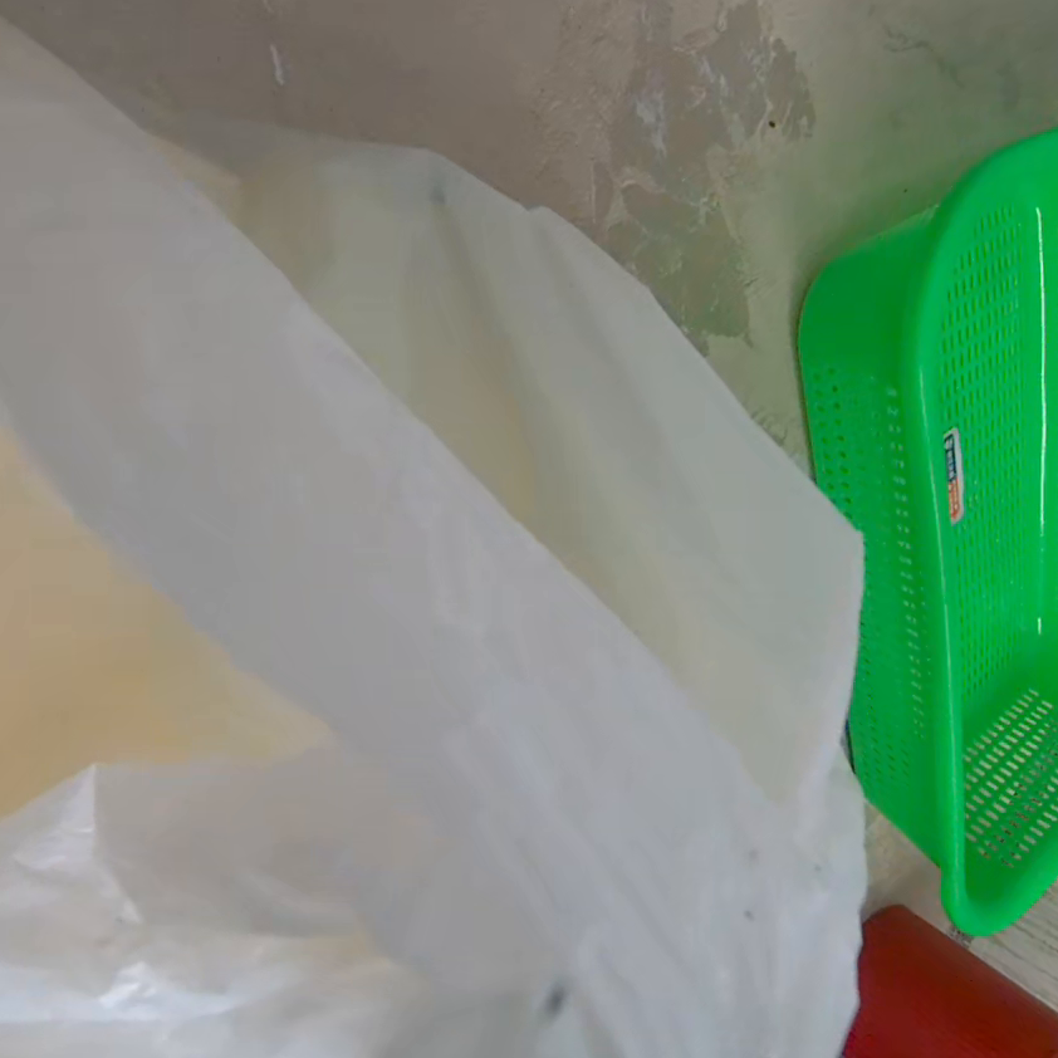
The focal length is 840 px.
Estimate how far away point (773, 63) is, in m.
0.35
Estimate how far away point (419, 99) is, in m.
0.27
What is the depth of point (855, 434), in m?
0.37
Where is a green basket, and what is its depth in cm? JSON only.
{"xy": [1022, 337], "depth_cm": 50.1}
